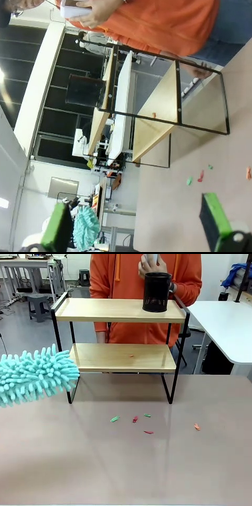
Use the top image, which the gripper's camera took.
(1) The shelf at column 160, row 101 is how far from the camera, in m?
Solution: Roughly 0.700 meters from the viewpoint.
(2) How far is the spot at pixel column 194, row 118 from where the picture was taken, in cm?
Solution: I'd estimate 87.7 centimeters.
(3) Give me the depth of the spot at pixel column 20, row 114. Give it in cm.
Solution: It's about 440.7 centimeters away.
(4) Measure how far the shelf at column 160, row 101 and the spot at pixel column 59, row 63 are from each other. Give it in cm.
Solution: Estimated: 460.0 centimeters.
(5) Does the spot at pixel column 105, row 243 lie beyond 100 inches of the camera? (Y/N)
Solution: N
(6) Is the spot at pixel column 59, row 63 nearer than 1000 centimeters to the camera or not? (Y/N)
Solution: Y
